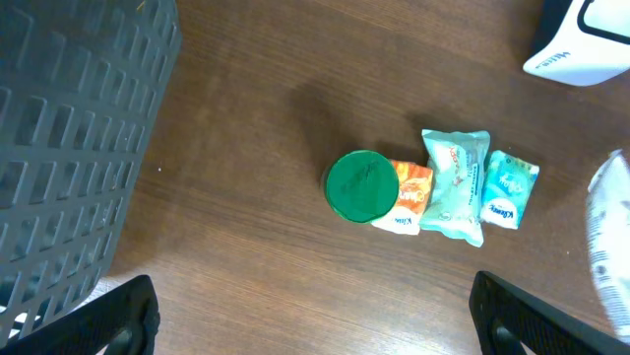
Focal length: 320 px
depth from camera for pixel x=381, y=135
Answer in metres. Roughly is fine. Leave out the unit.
0.37
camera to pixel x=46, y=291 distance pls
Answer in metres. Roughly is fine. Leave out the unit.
0.24
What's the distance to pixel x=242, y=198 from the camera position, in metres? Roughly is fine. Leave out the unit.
0.36
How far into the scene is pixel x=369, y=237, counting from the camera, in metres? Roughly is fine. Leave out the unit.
0.37
